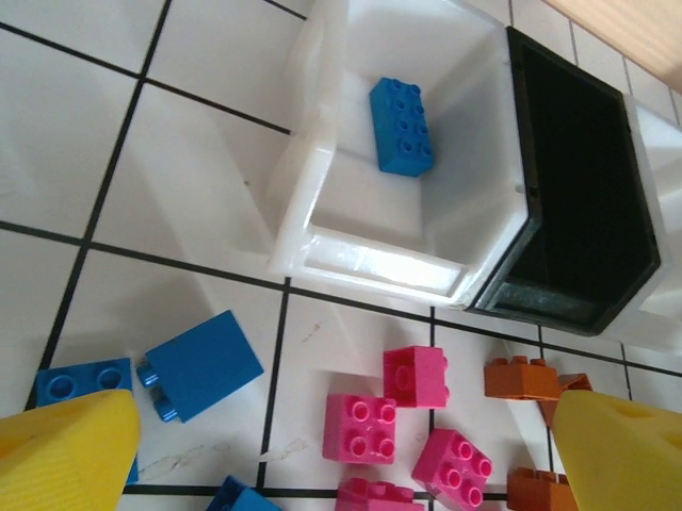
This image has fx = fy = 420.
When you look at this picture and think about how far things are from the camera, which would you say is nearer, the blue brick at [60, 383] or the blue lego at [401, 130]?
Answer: Of the blue lego at [401, 130] and the blue brick at [60, 383], the one nearer the lens is the blue brick.
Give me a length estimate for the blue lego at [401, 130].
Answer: Along its longest axis, the blue lego at [401, 130] measures 6.9 cm.
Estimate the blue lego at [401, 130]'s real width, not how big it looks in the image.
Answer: The blue lego at [401, 130] is roughly 3.5 cm across.
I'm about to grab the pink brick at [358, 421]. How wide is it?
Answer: From the image, the width of the pink brick at [358, 421] is estimated at 3.5 cm.
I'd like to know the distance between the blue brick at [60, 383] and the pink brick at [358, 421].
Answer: The real-world distance between the blue brick at [60, 383] and the pink brick at [358, 421] is approximately 12.7 cm.
